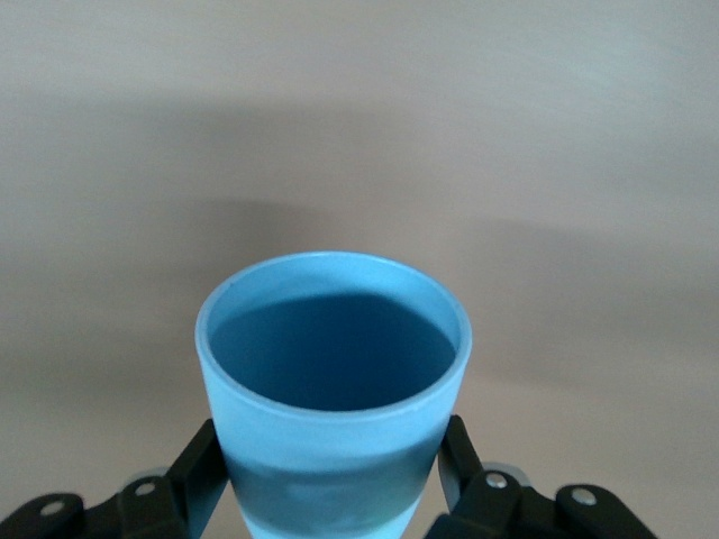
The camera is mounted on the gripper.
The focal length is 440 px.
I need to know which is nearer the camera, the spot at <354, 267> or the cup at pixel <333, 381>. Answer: the spot at <354, 267>
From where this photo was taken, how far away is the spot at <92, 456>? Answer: 38.8 centimeters
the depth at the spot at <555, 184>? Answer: 26.6 centimeters
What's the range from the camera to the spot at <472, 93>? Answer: 25.1 centimeters
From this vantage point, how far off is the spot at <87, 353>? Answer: 34.5 centimeters
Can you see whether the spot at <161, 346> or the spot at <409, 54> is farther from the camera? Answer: the spot at <161, 346>
